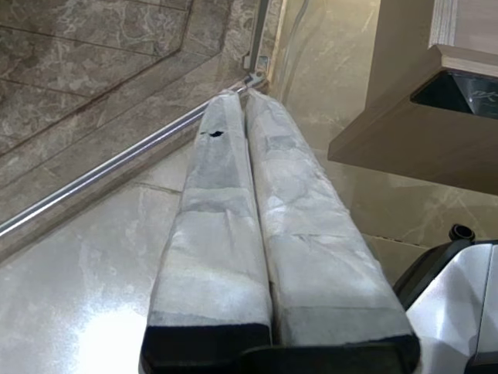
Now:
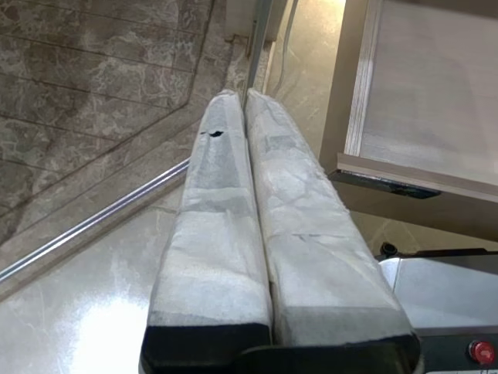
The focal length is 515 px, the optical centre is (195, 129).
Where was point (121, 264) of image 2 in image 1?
[92, 257]
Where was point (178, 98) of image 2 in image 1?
[168, 43]
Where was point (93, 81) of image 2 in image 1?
[59, 23]
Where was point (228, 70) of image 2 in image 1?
[232, 7]
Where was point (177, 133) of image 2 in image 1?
[165, 86]
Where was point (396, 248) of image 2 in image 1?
[473, 232]
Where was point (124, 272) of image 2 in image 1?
[96, 267]
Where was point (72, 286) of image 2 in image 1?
[28, 286]
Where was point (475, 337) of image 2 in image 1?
out of view
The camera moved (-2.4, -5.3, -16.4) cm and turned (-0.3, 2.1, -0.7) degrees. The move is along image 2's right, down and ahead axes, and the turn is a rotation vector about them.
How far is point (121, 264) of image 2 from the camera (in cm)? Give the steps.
Match in image 1: (92, 257)
Lens distortion: small
Without the rotation = (92, 257) rotated by (0.3, -2.1, 0.7) degrees = (71, 254)
Disparity in x = 71 - 121 = -50 px
Pixels from centre = 71 - 195 = -124 px
Depth = (focal length * move right - pixels from centre * move ahead) / disparity = (515 * (-2.4) - (-124) * (-16.4)) / (-50) = (-1236 - 2033.6) / (-50) = -3269.6 / (-50) = 65.4 cm
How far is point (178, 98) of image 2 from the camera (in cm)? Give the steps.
Match in image 1: (168, 43)
Lens distortion: small
Without the rotation = (168, 43) rotated by (0.3, -2.1, 0.7) degrees = (150, 40)
Disparity in y = 40 - 98 = -58 px
Pixels from centre = 40 - 129 = -89 px
Depth = (focal length * move down - pixels from centre * move ahead) / disparity = (515 * (-5.3) - (-89) * (-16.4)) / (-58) = (-2729.5 - 1459.6) / (-58) = -4189.1 / (-58) = 72.2 cm
